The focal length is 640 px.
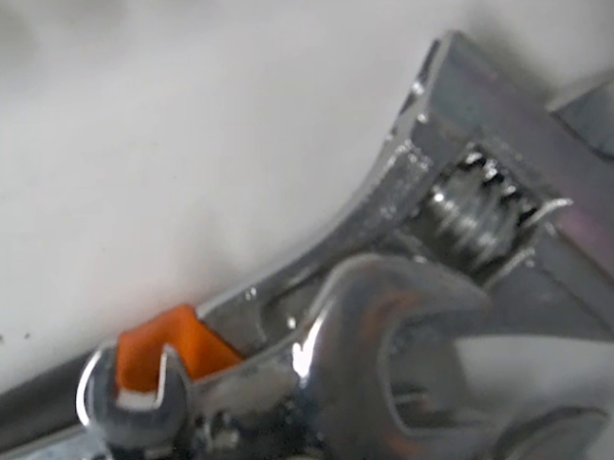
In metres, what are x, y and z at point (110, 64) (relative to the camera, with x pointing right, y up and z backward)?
(-0.033, 0.026, -0.101)

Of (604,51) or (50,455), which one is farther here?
(604,51)

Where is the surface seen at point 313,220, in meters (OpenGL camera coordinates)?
(0.000, 0.002, -0.109)

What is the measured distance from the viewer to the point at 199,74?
104 millimetres

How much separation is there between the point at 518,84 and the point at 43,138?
3.00 inches

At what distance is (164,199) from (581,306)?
6.9 centimetres

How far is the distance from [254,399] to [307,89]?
0.05 meters

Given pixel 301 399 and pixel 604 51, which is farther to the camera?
pixel 604 51

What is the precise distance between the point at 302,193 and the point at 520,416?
0.165 feet

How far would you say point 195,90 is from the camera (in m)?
0.10

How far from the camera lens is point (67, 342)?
0.10 metres

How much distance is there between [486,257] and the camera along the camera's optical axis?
110mm

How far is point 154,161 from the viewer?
0.338 feet

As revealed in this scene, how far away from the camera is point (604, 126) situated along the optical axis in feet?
0.38

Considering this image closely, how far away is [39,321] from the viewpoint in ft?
0.33

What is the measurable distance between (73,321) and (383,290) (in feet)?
0.16

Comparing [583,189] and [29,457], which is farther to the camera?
[583,189]

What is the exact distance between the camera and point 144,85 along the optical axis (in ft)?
0.34

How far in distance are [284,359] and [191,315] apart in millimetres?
15

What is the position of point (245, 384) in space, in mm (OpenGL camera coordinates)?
(-10, -21, -95)

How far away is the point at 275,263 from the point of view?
10.3 centimetres
